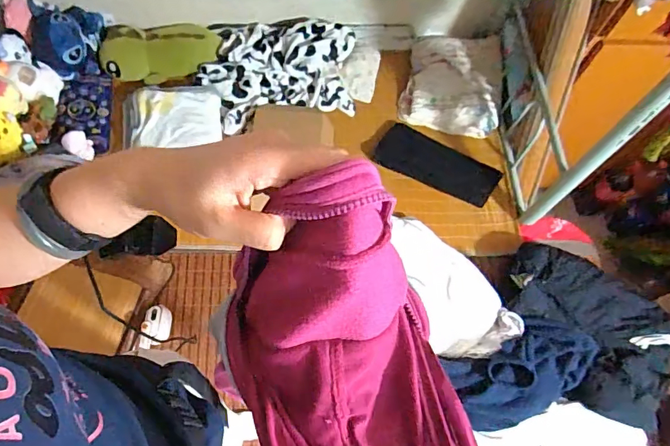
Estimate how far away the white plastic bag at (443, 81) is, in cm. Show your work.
Edge pixels: (399, 97), (500, 97)
Physical size ≈ 38.1 cm
Apparent size = 500 − 399 = 101 px
Focal length ≈ 440 px
Depth = focal length × physical size / apparent size = 440 × 38.1 / 101 = 166.0 cm
